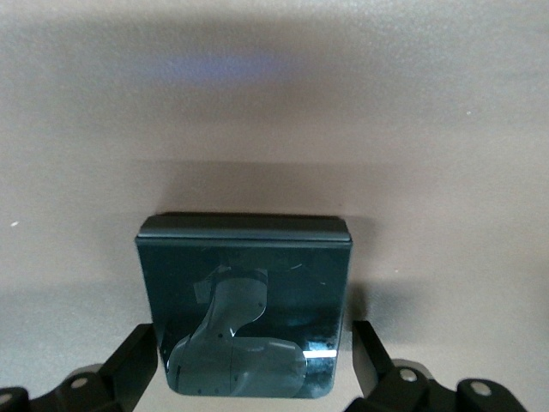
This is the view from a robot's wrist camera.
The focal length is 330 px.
Q1. Given the spot at pixel [504, 362] and the spot at pixel [513, 154], return the one farther from the camera. Answer in a sentence.
A1. Given the spot at pixel [504, 362] and the spot at pixel [513, 154], the farther one from the lens is the spot at pixel [504, 362].

Q2. Is the phone at [244, 300] set back farther from the camera than the spot at pixel [98, 351]? Answer yes or no.
A2. No

Q3. Who's farther from the camera here, the spot at pixel [461, 92] or the spot at pixel [471, 351]? Answer in a sentence.
A3. Of the two, the spot at pixel [461, 92] and the spot at pixel [471, 351], the farther is the spot at pixel [471, 351].

Q4. Which is nearer in depth, the spot at pixel [461, 307] or the spot at pixel [441, 57]? Answer in a sentence.
A4. Comparing the spot at pixel [461, 307] with the spot at pixel [441, 57], the nearer to the camera is the spot at pixel [441, 57].

Q5. Could you tell me how far apart the spot at pixel [513, 154] and the phone at [244, 300] really are? Answer in a sentence.
A5. A straight line from the spot at pixel [513, 154] to the phone at [244, 300] would be 10.4cm long.

